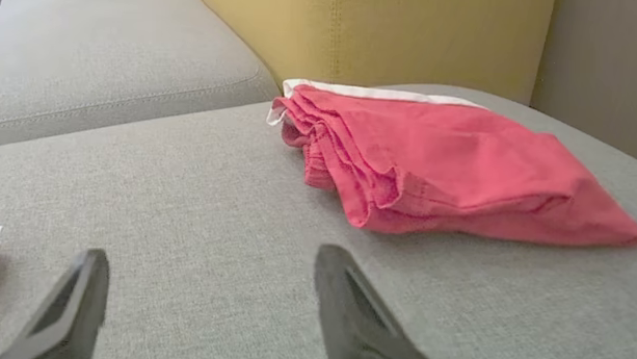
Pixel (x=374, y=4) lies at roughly 625mm from the camera.
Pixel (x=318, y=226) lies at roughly 295mm from the camera.
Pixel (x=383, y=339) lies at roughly 84mm from the camera.
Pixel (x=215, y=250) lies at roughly 271mm from the camera.
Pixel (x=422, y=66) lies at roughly 676mm from the camera.
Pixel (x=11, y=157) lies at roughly 379mm from the camera.
